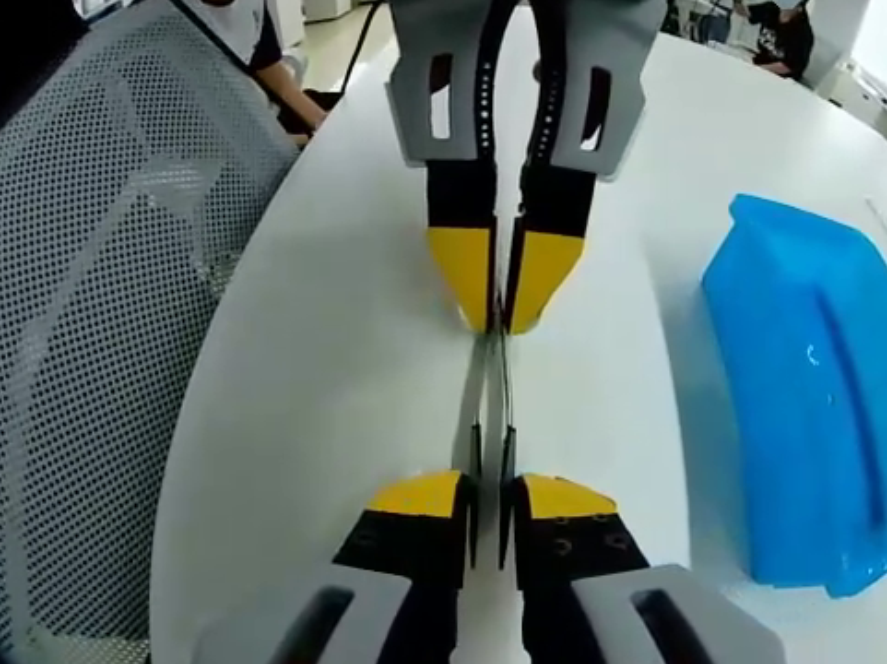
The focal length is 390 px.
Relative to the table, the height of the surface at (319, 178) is 0.0 centimetres.
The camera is 13.6 centimetres above the table.
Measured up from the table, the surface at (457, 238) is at 4.4 centimetres.
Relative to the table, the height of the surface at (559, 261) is 3.9 centimetres.
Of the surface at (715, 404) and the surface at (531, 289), the surface at (531, 289) is higher.
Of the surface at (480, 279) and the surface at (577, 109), the surface at (480, 279) is lower.
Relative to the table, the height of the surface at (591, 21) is 11.2 centimetres.
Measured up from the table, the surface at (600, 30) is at 11.0 centimetres.
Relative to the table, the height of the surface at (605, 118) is 8.4 centimetres.
